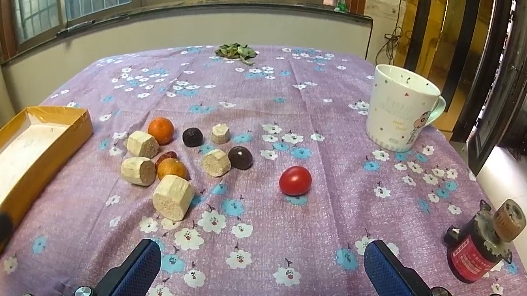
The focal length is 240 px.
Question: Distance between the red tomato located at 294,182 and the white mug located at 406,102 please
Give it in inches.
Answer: 7.0 inches

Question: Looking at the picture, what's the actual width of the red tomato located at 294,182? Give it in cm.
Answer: 3.2 centimetres

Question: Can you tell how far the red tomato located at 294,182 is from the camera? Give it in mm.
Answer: 232 millimetres

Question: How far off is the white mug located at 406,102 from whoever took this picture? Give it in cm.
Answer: 25.4 centimetres

